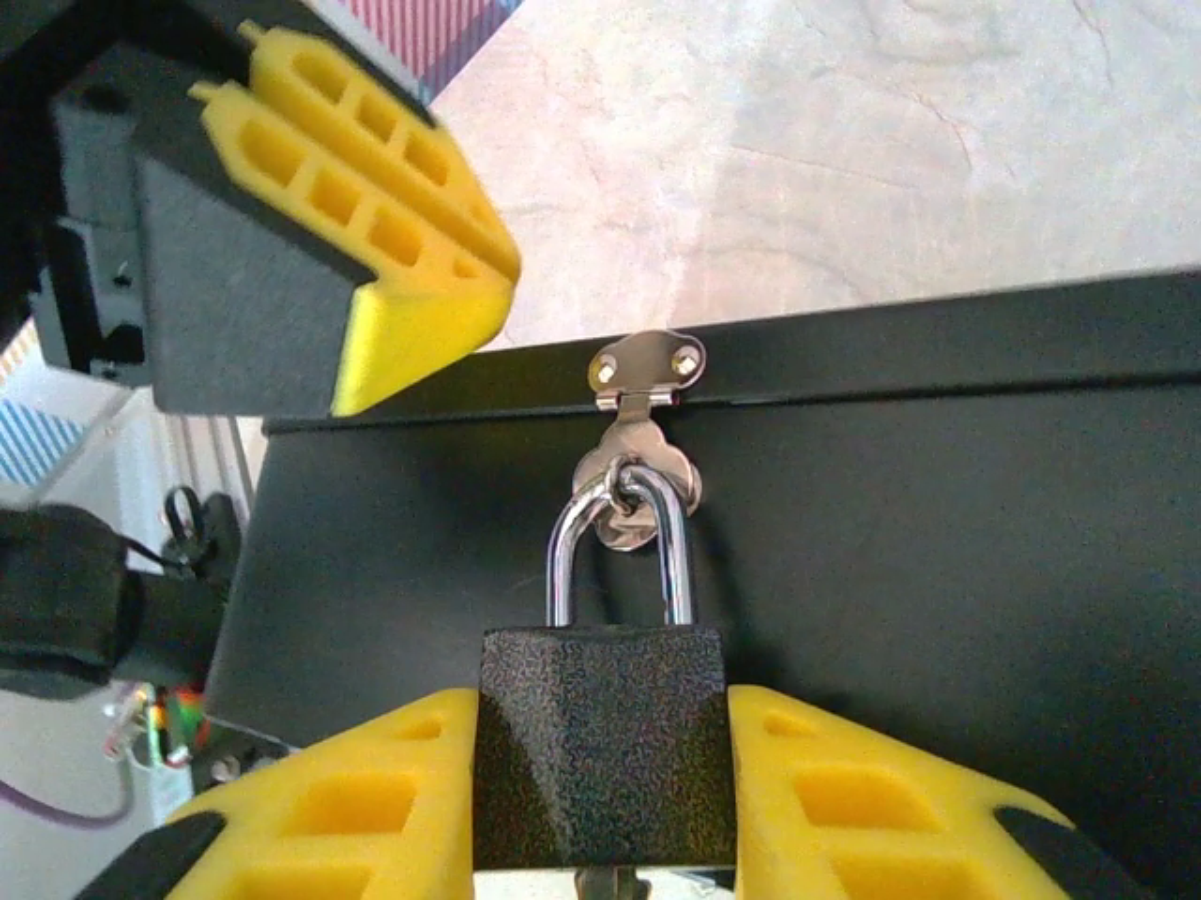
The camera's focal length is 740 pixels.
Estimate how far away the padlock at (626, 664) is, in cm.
8.3
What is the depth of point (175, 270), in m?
0.116
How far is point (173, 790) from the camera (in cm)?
44.8
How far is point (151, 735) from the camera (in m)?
0.447
